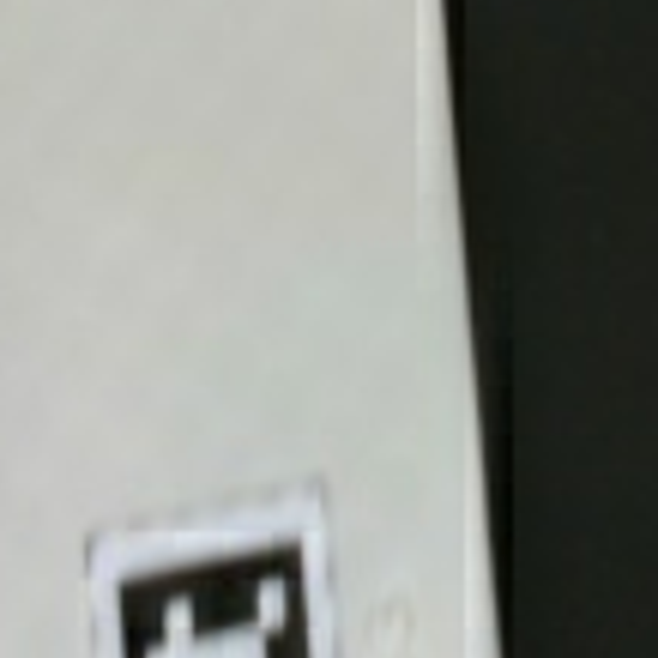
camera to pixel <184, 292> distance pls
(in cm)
10.0 cm
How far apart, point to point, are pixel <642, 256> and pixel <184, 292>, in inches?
2.4 in
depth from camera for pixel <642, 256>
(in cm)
12.4 cm
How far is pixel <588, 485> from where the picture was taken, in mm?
124 mm
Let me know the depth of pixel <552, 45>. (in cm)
12.5 cm
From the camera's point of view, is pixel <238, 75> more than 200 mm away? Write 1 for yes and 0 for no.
0
